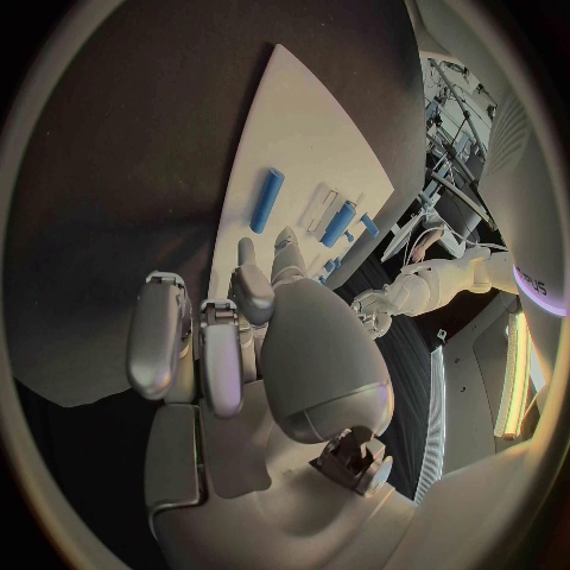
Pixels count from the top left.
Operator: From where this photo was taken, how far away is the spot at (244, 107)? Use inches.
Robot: 3.1 inches
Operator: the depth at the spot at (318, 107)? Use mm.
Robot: 98 millimetres
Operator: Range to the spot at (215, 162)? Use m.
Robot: 0.097 metres
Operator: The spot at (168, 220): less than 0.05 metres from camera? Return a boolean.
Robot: false
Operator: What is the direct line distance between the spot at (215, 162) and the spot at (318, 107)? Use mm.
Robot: 91 millimetres
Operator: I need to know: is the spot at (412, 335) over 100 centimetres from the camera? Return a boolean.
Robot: true
